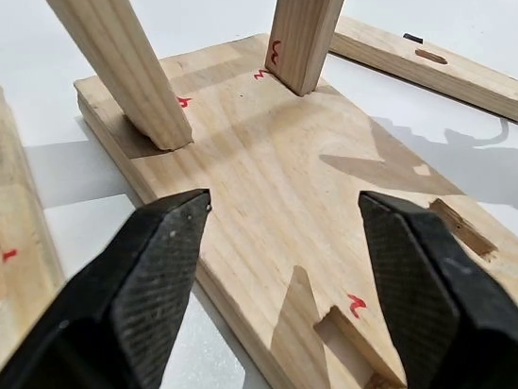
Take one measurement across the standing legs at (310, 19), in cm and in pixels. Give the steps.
Physical size ≈ 3.7 cm
Edge pixels: (276, 9), (334, 27)
Apparent size = √((334 − 276)² + (27 − 9)²) = 61 px
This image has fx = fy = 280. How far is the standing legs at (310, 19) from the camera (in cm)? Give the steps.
Depth = focal length × physical size ÷ apparent size = 280 × 3.7 ÷ 61 = 17.0 cm
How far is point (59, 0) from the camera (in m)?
0.083
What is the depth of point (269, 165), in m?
0.148
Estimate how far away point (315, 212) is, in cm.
13.7
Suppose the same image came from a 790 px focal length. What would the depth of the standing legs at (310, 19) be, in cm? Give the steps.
Depth = focal length × physical size ÷ apparent size = 790 × 3.7 ÷ 61 = 47.9 cm
